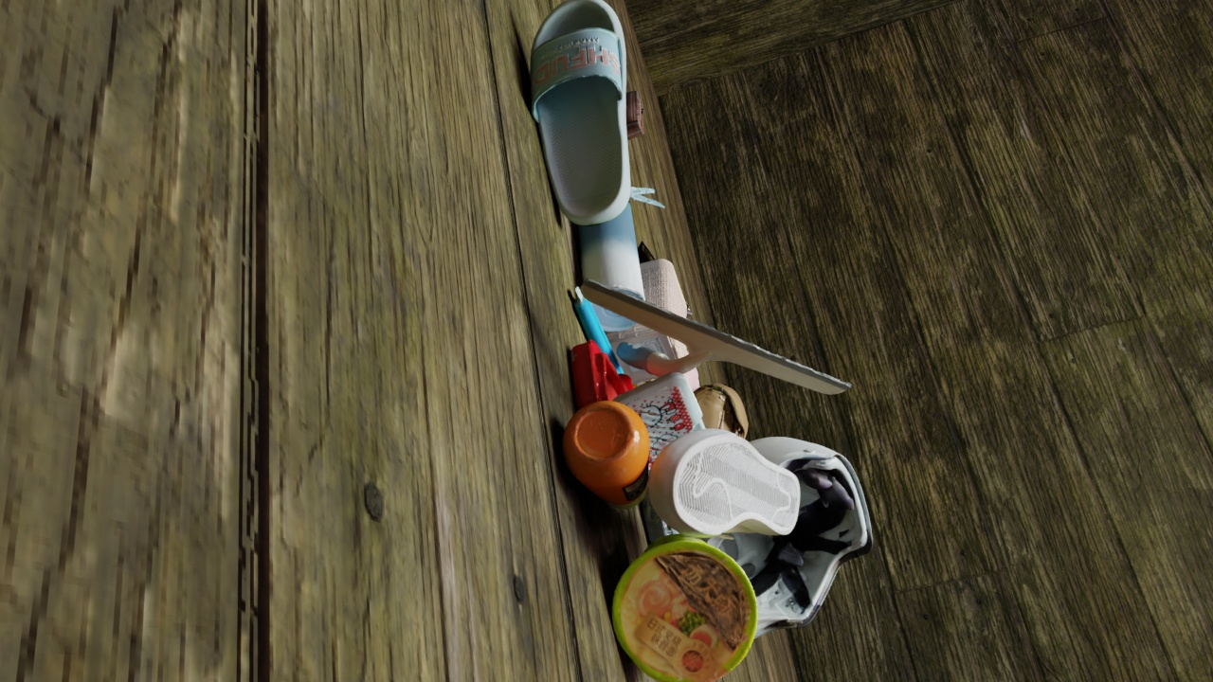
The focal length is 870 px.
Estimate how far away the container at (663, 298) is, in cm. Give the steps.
Opposite edges: (670, 261), (690, 386)
True span across the view ≈ 14.3 cm
Apparent span = √((690 − 670)² + (386 − 261)²) = 127 px
Distance = focal length × true span ÷ apparent span = 870 × 14.3 ÷ 127 = 98.0 cm
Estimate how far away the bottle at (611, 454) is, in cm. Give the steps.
Opposite edges: (612, 401), (612, 506)
True span across the view ≈ 8.5 cm
Apparent span = 506 − 401 = 105 px
Distance = focal length × true span ÷ apparent span = 870 × 8.5 ÷ 105 = 70.4 cm
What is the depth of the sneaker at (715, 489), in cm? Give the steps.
Opposite edges: (648, 482), (799, 482)
True span across the view ≈ 13.2 cm
Apparent span = 799 − 648 = 151 px
Distance = focal length × true span ÷ apparent span = 870 × 13.2 ÷ 151 = 76.1 cm
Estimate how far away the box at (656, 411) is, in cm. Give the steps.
Opposite edges: (595, 341), (595, 493)
True span across the view ≈ 14.3 cm
Apparent span = 493 − 341 = 152 px
Distance = focal length × true span ÷ apparent span = 870 × 14.3 ÷ 152 = 81.8 cm
